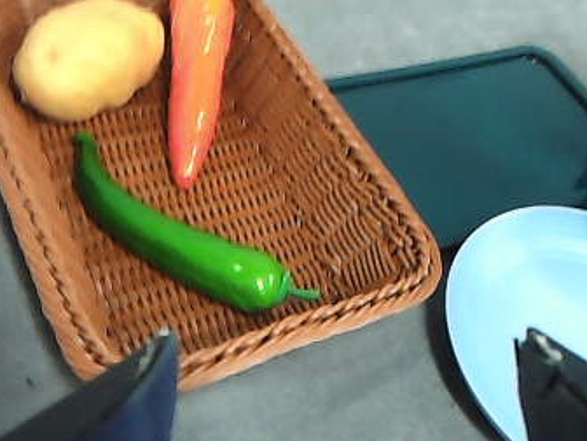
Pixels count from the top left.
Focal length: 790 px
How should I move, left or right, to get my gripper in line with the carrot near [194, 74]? left
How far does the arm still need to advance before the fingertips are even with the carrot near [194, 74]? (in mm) 358
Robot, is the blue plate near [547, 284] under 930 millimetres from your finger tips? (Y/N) Y.
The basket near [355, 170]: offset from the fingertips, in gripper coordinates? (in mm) 3 right / 72 down / 314 forward
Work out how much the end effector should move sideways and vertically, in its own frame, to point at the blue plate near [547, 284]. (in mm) 126 right / 159 down
